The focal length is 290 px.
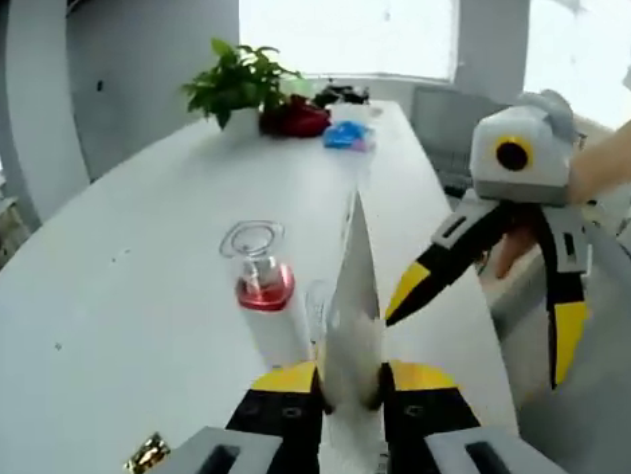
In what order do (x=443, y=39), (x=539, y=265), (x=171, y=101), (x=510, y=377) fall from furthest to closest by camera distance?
1. (x=171, y=101)
2. (x=443, y=39)
3. (x=539, y=265)
4. (x=510, y=377)

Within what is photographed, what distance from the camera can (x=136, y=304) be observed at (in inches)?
13.62

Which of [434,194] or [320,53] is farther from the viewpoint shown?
[320,53]

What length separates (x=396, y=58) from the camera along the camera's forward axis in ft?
6.004

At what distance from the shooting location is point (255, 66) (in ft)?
2.610

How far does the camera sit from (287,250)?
1.410ft

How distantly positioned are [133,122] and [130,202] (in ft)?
7.665

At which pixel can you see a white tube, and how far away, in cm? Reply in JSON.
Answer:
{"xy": [353, 314], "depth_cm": 8.1}

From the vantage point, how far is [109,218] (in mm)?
571

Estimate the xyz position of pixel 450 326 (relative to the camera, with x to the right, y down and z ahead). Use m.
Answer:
(0.155, 0.105, 0.291)

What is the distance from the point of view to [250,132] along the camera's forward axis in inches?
35.74

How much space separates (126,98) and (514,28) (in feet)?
11.397

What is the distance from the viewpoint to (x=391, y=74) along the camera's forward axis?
6.302 feet

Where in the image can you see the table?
(87, 314)

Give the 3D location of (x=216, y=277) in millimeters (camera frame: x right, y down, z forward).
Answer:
(-141, 56, 387)

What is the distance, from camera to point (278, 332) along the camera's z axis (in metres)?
0.188

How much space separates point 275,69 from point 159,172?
508 millimetres

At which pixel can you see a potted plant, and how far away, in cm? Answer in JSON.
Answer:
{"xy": [242, 79], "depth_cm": 79.8}

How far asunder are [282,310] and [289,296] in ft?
0.037

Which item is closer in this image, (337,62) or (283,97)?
(283,97)
